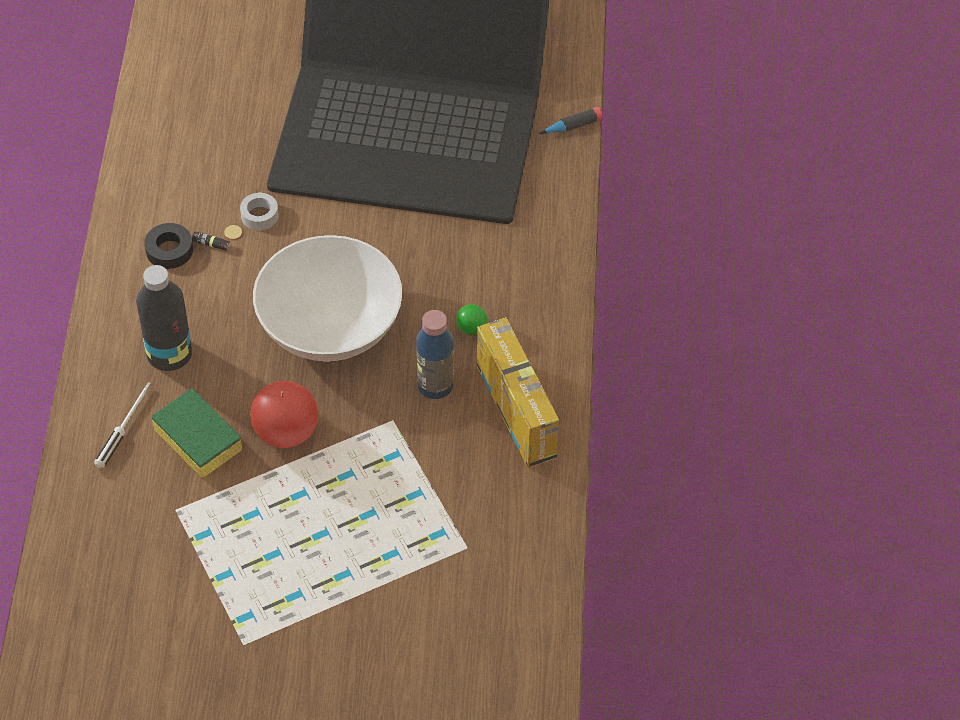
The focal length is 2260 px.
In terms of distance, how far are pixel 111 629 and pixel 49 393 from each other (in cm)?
114.8

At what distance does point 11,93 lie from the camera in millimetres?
4158

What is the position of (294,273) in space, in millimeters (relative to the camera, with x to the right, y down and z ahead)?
(-243, -113, 2960)

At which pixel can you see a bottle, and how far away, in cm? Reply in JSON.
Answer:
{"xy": [163, 321], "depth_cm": 282.1}

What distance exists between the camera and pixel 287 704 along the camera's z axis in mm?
2631

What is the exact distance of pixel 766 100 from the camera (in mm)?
4161

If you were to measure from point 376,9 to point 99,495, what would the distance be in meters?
0.818

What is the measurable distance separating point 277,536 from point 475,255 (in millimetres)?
500

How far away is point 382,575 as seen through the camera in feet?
8.964

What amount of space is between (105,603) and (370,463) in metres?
0.370

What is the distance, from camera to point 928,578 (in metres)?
3.574

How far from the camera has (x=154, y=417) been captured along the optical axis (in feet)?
9.276

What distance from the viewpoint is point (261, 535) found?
9.068 feet

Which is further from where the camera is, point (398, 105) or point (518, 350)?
point (398, 105)

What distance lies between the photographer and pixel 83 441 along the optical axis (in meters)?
2.842

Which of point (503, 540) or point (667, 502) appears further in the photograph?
point (667, 502)

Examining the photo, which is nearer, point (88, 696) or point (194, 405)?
point (88, 696)

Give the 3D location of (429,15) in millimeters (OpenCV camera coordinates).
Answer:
(-70, -480, 3151)
